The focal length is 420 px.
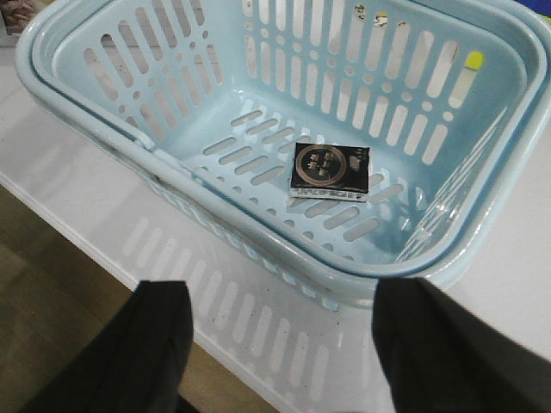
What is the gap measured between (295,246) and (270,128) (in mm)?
279

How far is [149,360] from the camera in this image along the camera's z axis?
81mm

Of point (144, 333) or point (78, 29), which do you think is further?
point (78, 29)

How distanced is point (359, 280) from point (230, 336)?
0.206 meters

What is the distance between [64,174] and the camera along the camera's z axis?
0.461 m

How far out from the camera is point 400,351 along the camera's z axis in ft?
0.296

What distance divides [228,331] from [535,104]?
11.10 inches

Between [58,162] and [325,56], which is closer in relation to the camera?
[325,56]

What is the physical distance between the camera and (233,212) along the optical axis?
21.7 centimetres

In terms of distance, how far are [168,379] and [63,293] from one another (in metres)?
1.277

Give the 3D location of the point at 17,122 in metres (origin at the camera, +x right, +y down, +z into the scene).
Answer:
(-0.299, -0.087, 0.501)

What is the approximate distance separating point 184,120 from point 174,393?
1.268 ft

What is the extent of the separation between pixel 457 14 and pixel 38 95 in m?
0.280

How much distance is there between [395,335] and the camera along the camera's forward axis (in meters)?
0.094

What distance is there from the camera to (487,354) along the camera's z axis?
0.075m

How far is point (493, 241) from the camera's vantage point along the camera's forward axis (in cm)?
39.4

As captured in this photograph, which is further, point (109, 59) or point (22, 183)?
point (22, 183)

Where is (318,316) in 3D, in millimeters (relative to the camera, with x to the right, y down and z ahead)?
(40, 104, 371)

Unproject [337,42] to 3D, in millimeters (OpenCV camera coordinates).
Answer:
(57, -137, 379)

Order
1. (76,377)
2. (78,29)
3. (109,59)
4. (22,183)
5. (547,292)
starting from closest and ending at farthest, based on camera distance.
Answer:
(76,377) < (78,29) < (109,59) < (547,292) < (22,183)

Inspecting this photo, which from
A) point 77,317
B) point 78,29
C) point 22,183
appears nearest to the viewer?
point 78,29

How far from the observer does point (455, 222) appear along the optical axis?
8.09 inches

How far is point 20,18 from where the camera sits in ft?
1.753
